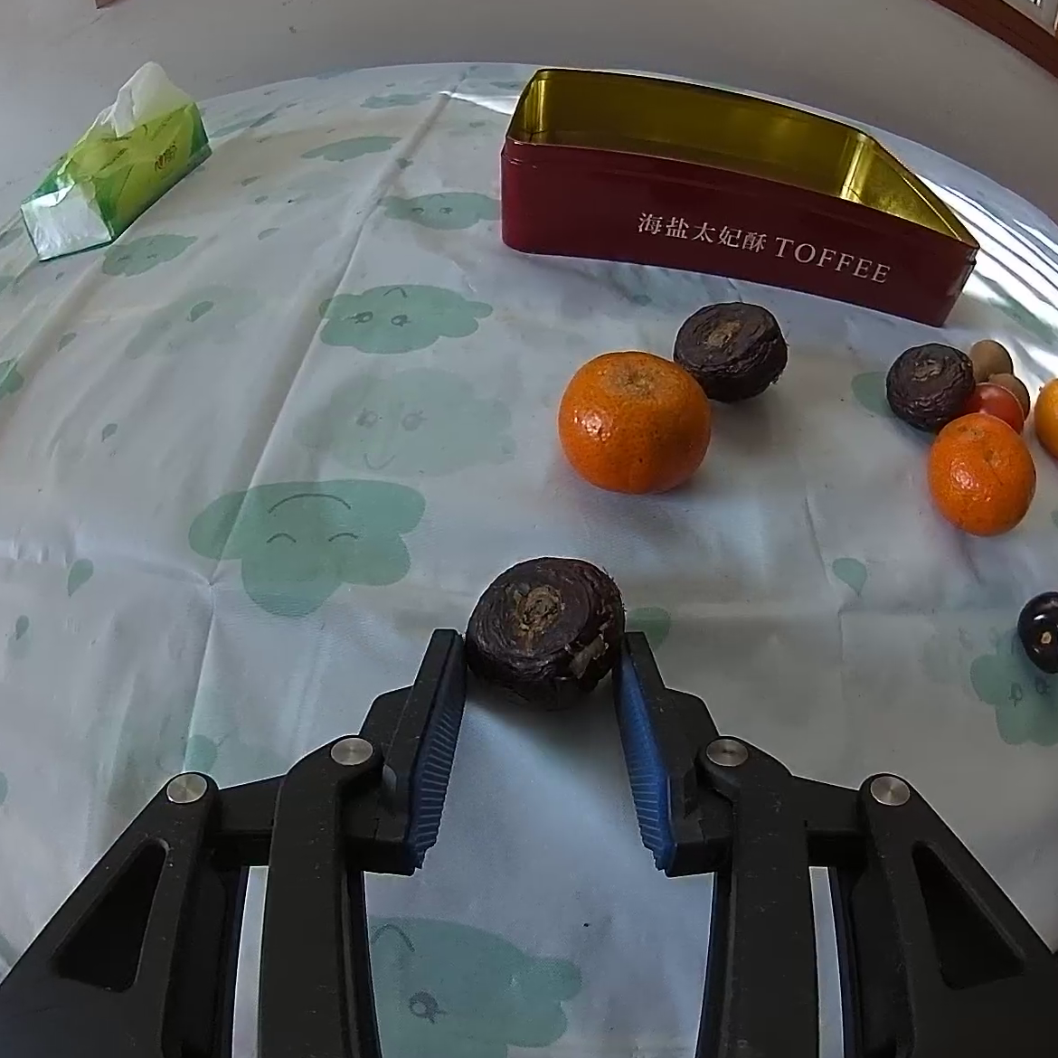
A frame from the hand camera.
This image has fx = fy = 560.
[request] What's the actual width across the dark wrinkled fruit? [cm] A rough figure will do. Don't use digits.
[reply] Three centimetres.
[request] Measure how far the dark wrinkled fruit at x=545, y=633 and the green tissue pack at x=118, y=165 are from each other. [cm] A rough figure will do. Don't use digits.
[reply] Thirty-nine centimetres.
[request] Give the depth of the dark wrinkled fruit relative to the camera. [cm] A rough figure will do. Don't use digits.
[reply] Eleven centimetres.
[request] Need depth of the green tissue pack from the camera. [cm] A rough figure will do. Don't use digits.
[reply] Twenty-four centimetres.
